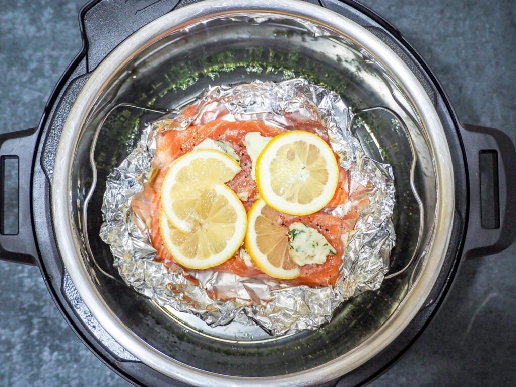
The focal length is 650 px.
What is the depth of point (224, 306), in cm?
39.5
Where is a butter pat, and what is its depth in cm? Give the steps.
Location: (255, 148)
Endpoints: (253, 178), (256, 131)
Size in pixels = sqrt((256 - 253)^2 + (178 - 131)^2) = 47 px
Real size ≈ 2.9 cm
Distance from the camera = focal length * real size / size in pixels = 650 * 2.9 / 47 = 40.1 cm
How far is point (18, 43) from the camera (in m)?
0.44
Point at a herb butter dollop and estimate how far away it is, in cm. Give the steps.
Location: (308, 245)
Endpoints: (288, 229), (325, 258)
Size in pixels = sqrt((325 - 288)^2 + (258 - 229)^2) = 47 px
Real size ≈ 2.9 cm
Distance from the camera = focal length * real size / size in pixels = 650 * 2.9 / 47 = 40.1 cm
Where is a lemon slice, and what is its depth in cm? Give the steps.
Location: (208, 230)
Endpoints: (174, 258), (241, 201)
Size in pixels = sqrt((241 - 174)^2 + (258 - 201)^2) = 88 px
Real size ≈ 5.3 cm
Distance from the camera = focal length * real size / size in pixels = 650 * 5.3 / 88 = 39.1 cm
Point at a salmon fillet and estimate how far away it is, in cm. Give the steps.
Location: (247, 187)
Endpoints: (154, 157), (344, 246)
Size in pixels = sqrt((344 - 154)^2 + (246 - 157)^2) = 210 px
Real size ≈ 13.0 cm
Distance from the camera = focal length * real size / size in pixels = 650 * 13.0 / 210 = 40.2 cm
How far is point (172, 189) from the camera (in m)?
0.39
